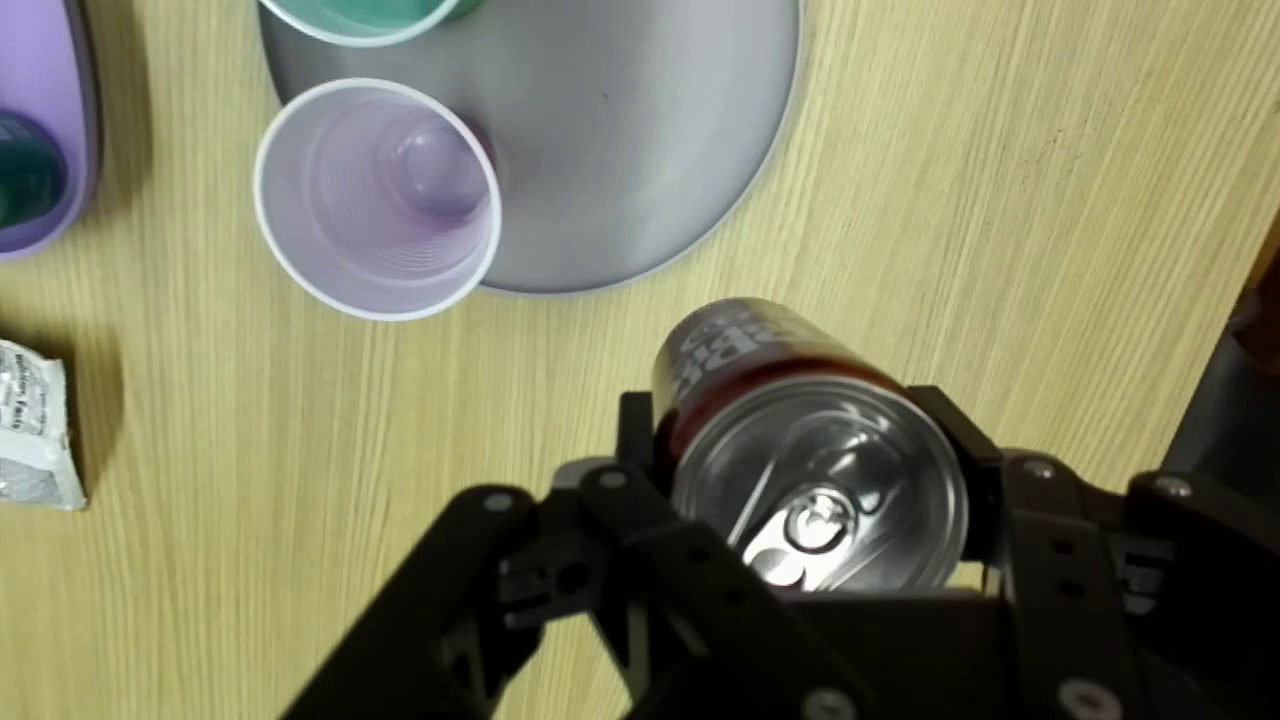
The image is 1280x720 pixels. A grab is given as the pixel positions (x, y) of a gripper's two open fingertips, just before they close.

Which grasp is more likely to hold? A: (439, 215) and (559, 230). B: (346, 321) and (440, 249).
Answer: A

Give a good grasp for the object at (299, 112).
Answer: [[447, 200], [548, 257]]

